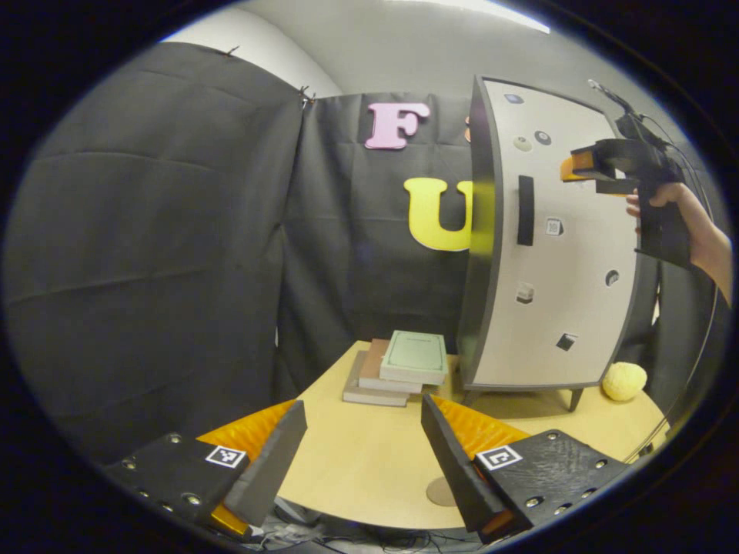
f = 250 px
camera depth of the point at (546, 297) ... 0.40 meters.
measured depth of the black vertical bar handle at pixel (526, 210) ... 0.37 meters.
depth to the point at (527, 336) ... 0.42 meters.
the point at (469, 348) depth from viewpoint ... 0.52 meters.
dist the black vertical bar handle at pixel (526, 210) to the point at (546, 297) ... 0.20 meters.
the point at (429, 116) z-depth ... 0.89 meters.
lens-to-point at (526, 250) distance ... 0.40 meters.
